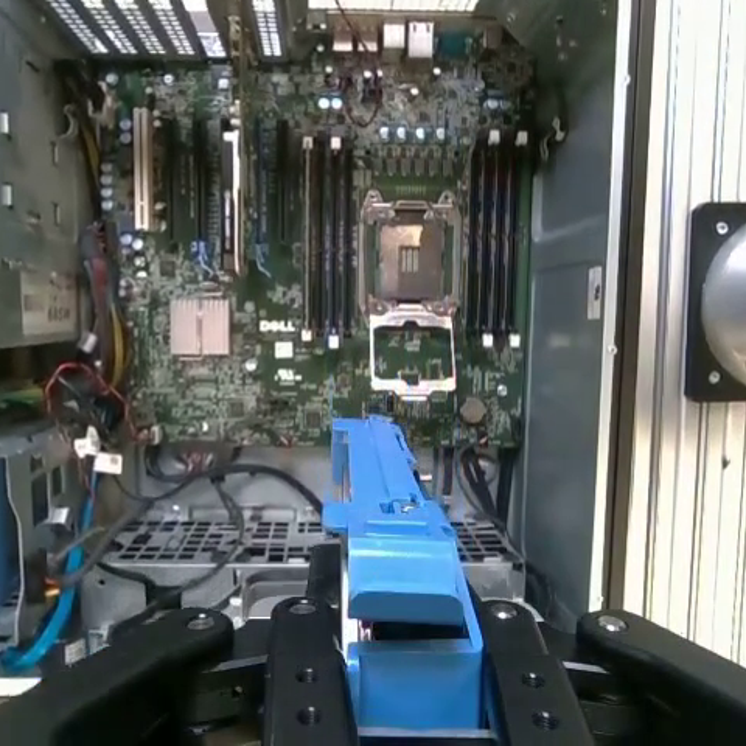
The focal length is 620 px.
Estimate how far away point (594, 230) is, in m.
0.358
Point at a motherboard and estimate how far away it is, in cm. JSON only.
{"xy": [317, 213], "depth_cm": 46.3}
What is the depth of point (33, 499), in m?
0.374
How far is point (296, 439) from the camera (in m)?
0.487
